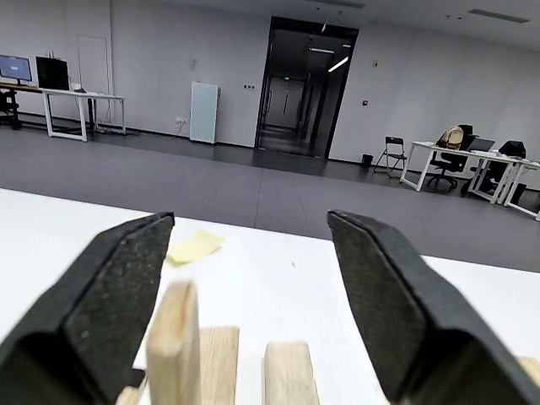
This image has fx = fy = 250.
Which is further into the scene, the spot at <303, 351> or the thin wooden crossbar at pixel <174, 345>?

Between the spot at <303, 351> and the thin wooden crossbar at pixel <174, 345>, the greater distance from the camera belongs to the spot at <303, 351>.

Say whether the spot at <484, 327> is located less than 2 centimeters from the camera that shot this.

No

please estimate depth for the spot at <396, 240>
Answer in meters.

The range from the camera to the spot at <396, 240> is 0.067 meters.

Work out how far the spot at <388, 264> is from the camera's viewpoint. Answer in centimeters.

The distance from the camera to the spot at <388, 264> is 6.1 centimeters.

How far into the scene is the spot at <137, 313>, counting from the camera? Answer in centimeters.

From where the picture was taken, the spot at <137, 313> is about 7.3 centimeters away.

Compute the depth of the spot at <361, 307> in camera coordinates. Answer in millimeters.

The depth of the spot at <361, 307> is 74 millimeters.

